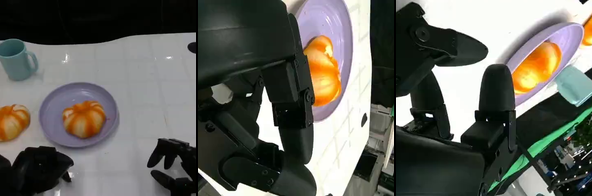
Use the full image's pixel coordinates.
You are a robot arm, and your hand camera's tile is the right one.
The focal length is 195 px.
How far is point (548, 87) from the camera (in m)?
0.57
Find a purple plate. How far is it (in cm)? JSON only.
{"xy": [566, 35], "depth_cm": 33.2}
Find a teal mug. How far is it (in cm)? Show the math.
Pixel: (575, 85)
Edges: (564, 97), (585, 74)
Apparent size = sqrt((585 - 564)**2 + (97 - 74)**2) = 31 px
Real size ~ 8.4 cm
Depth = focal length * real size / apparent size = 195 * 8.4 / 31 = 52.8 cm
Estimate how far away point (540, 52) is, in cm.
27.4
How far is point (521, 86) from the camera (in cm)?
29.7
